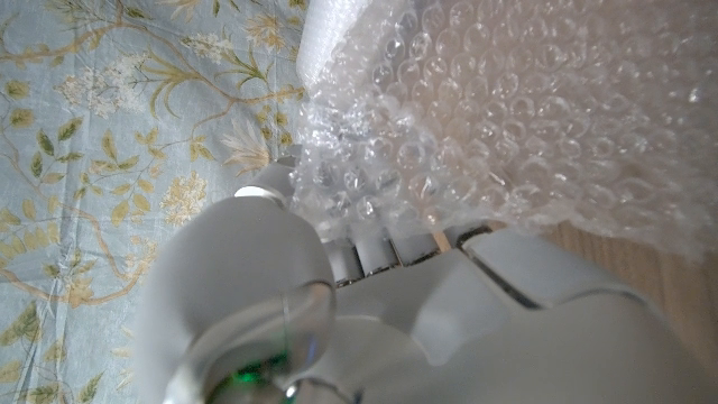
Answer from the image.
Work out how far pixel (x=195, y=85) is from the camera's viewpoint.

52.1 cm

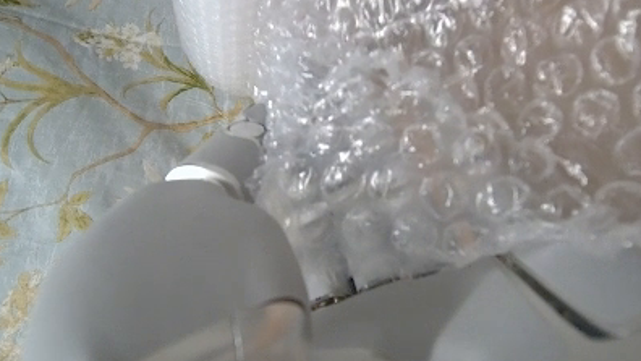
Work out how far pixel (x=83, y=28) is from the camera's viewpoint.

51.6 cm

